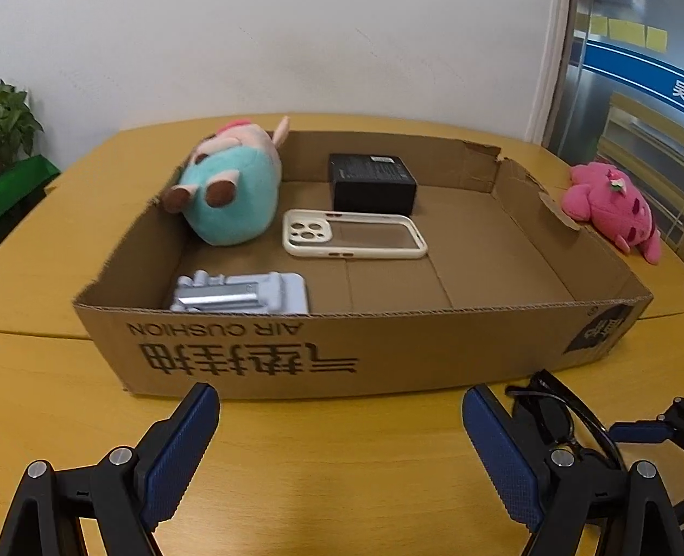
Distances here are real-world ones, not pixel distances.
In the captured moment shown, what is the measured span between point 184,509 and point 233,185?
0.237 metres

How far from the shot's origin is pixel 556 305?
0.177 metres

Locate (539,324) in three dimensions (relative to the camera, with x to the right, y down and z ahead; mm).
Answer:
(128, 29, 187)

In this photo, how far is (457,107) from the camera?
0.869 meters

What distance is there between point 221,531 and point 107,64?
1.091 meters

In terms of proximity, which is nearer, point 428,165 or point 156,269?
point 156,269

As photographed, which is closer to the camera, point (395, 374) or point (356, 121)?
point (395, 374)

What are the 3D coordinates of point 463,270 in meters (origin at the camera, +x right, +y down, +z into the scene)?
(0.125, -0.009, 0.330)

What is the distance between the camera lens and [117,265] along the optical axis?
0.615 feet

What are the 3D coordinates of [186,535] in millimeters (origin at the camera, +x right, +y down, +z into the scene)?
(-90, 146, 134)

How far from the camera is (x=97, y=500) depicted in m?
0.046

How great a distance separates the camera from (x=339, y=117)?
2.746 feet

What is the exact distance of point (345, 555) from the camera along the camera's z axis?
0.451 ft

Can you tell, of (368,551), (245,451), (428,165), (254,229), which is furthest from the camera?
(428,165)

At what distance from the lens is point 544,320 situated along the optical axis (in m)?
0.184

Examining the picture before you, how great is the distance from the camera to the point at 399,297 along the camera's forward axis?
29.1 cm

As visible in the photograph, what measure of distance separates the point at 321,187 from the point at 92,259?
0.314 meters

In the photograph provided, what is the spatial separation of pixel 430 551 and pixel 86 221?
53.7cm

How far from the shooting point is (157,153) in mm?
577

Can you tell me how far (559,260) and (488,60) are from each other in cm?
77.8

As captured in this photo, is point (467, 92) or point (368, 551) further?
point (467, 92)

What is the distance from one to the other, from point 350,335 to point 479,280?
202mm

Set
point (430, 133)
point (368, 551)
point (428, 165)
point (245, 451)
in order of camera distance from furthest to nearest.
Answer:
1. point (430, 133)
2. point (428, 165)
3. point (245, 451)
4. point (368, 551)
